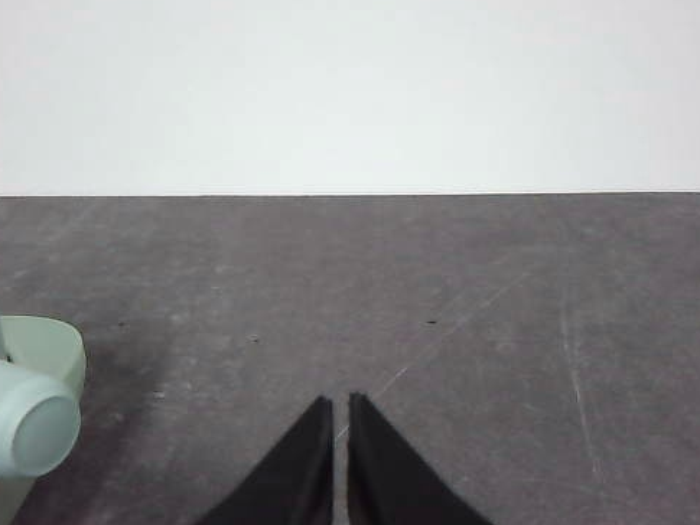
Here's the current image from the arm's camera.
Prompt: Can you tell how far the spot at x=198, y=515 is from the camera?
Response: ~30.4 cm

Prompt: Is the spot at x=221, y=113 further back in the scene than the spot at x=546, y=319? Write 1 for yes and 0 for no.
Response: 1

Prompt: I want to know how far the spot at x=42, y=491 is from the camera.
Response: ~31.7 cm

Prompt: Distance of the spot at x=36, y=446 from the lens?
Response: ~19.1 cm

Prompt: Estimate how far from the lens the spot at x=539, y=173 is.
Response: ~73.3 cm

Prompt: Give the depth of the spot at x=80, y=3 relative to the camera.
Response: ~65.4 cm

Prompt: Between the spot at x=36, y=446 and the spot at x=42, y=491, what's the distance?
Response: ~15.1 cm

